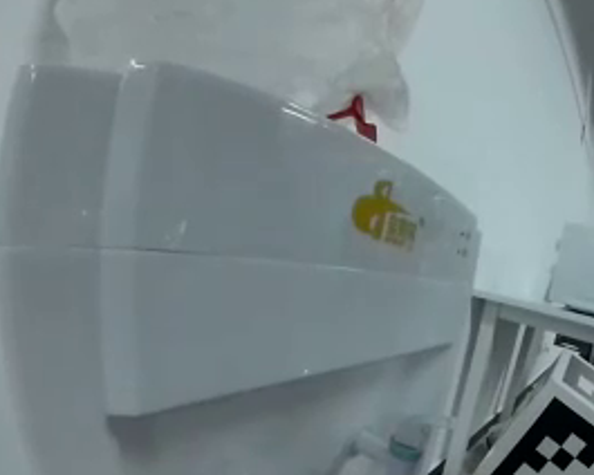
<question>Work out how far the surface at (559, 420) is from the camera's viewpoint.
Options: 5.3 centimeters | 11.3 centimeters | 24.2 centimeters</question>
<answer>11.3 centimeters</answer>
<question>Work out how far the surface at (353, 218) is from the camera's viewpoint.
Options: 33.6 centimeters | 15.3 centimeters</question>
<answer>15.3 centimeters</answer>
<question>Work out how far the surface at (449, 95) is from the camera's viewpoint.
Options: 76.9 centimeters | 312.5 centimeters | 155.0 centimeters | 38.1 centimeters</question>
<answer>76.9 centimeters</answer>
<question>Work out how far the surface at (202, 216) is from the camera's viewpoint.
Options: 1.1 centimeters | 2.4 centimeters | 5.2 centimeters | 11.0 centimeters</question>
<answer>11.0 centimeters</answer>
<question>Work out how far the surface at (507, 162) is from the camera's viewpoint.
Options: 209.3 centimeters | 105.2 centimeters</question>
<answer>105.2 centimeters</answer>
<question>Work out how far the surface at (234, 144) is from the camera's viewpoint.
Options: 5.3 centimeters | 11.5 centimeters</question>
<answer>11.5 centimeters</answer>
